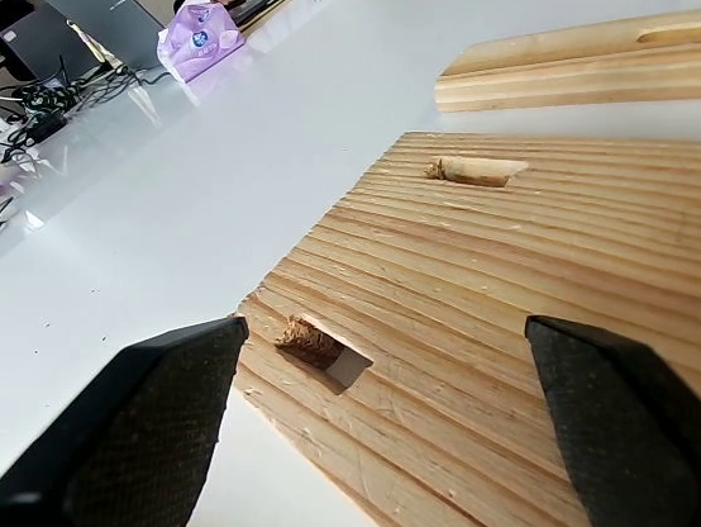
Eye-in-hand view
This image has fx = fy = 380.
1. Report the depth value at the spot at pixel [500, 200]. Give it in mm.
142 millimeters.
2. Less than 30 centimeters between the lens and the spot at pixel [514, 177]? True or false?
True.
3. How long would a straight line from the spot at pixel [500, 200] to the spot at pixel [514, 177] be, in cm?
1.3 centimeters.
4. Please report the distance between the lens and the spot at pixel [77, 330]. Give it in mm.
252 millimeters.
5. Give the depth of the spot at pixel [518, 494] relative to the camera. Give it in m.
0.078 meters.
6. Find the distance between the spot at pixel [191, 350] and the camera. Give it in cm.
7.4 centimeters.
